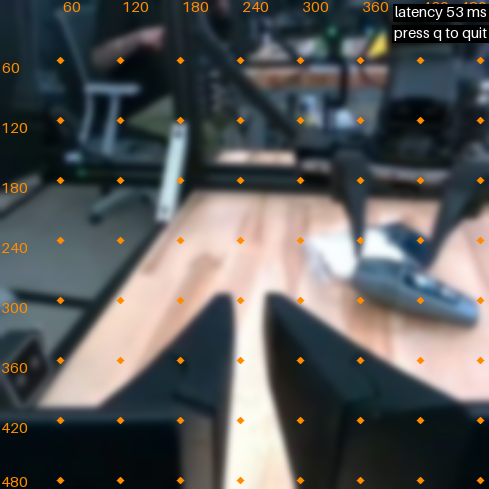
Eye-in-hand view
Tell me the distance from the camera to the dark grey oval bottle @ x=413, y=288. 389 millimetres
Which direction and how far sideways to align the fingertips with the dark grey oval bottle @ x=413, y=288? Right 165 millimetres
